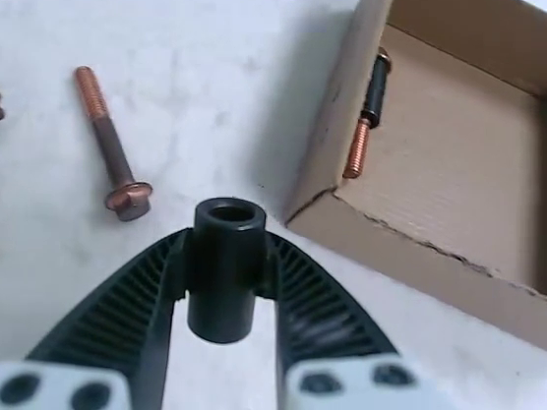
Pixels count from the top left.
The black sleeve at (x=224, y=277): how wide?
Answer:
2.2 centimetres.
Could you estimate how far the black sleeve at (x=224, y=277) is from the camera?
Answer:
11.7 centimetres.
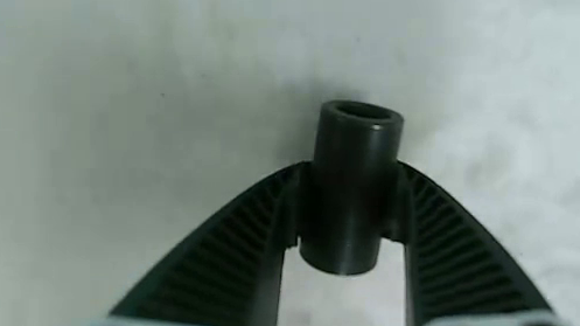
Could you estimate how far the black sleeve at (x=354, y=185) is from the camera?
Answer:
11.4 centimetres.
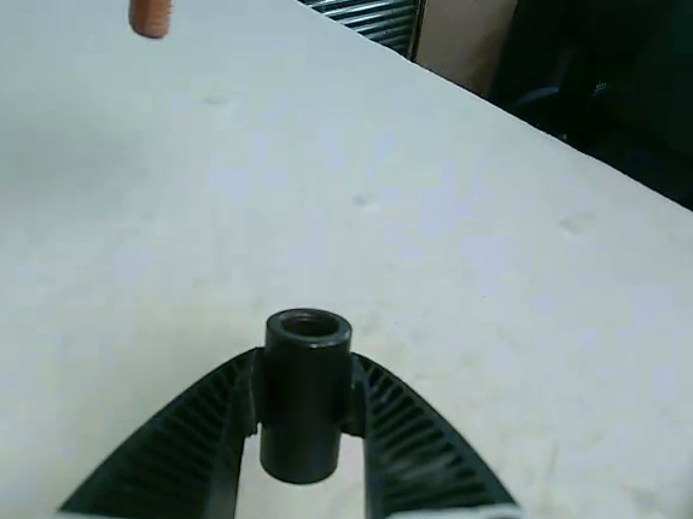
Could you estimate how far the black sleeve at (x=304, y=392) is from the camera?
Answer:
12.5 centimetres.
